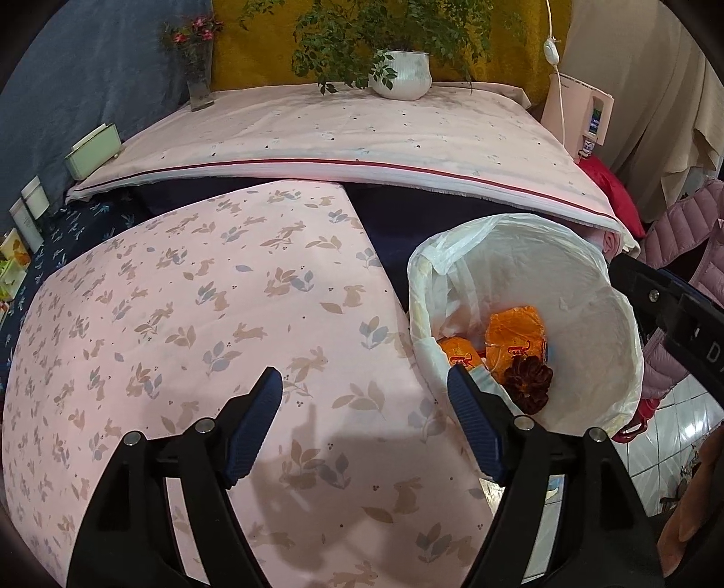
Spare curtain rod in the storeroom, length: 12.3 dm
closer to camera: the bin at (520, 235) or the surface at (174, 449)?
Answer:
Should be the surface at (174, 449).
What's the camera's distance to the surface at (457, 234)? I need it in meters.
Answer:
It's about 0.253 m away.
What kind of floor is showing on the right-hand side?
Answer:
Light glossy tiles
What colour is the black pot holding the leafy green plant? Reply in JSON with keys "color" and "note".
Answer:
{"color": "white", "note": "the pot is white, not black"}
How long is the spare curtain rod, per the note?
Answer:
12.3 dm
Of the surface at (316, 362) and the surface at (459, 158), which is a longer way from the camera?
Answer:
The surface at (459, 158) is the more distant one.
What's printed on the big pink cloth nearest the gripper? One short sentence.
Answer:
It has a print of leafy sprigs and small rabbits in grey and tan.
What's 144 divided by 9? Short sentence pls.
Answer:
144 divided by 9 is 16.
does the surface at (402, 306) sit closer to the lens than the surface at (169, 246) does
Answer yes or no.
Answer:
Yes.
